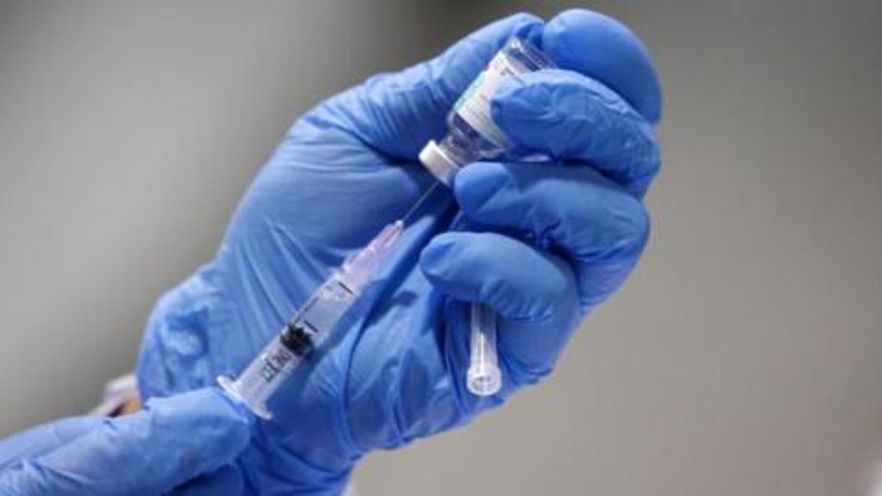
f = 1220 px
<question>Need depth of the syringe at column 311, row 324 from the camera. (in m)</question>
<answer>It's 0.326 m away.</answer>
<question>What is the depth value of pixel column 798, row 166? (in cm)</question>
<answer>Pixel column 798, row 166 sits about 38.5 cm away.</answer>
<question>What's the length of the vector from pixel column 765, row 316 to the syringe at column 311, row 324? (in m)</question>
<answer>Straight line: 0.146 m.</answer>
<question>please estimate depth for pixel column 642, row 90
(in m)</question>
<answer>0.307 m, roughly.</answer>
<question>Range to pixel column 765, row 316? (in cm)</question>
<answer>37.9 cm.</answer>
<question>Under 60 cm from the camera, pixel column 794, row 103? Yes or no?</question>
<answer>yes</answer>
